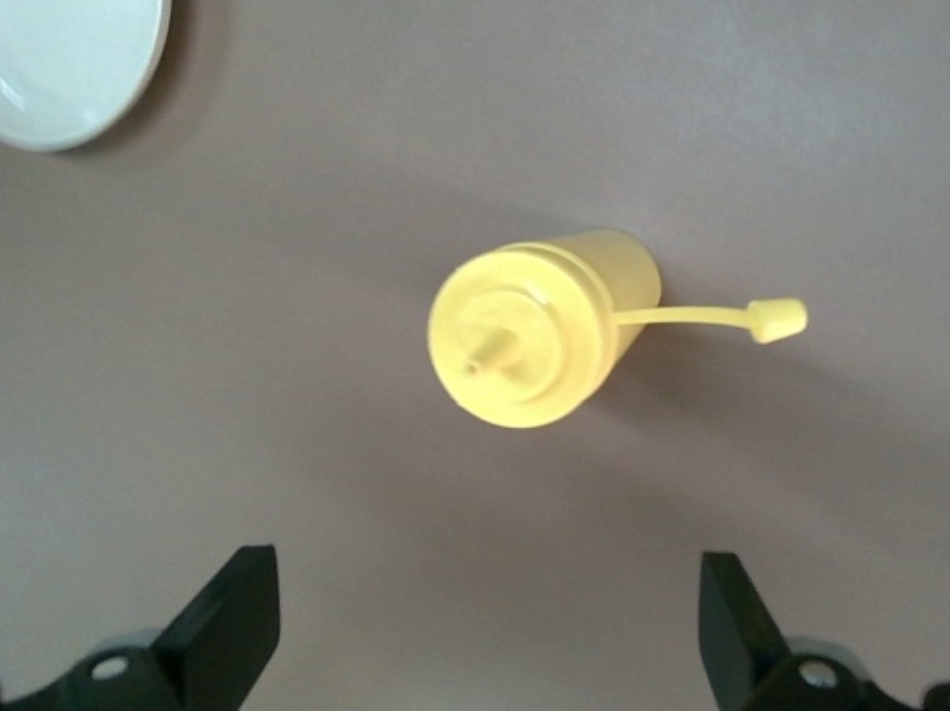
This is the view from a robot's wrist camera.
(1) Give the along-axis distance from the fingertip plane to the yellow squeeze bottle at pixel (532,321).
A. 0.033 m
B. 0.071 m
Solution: B.
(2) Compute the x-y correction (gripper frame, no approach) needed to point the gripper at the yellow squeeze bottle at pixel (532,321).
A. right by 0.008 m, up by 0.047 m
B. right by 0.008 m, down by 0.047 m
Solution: A.
